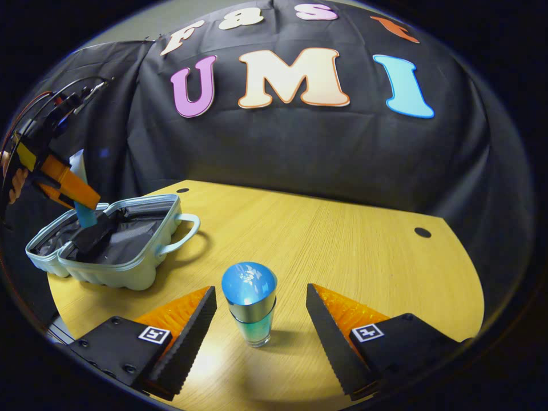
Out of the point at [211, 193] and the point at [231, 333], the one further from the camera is the point at [211, 193].
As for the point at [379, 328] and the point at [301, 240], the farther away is the point at [301, 240].
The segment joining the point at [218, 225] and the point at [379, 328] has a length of 41.2 centimetres.
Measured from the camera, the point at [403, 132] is 41.5 centimetres away.
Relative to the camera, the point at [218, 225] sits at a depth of 42.6 centimetres.
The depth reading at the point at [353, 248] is 34.2 centimetres.
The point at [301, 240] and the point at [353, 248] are 11.2 centimetres apart.
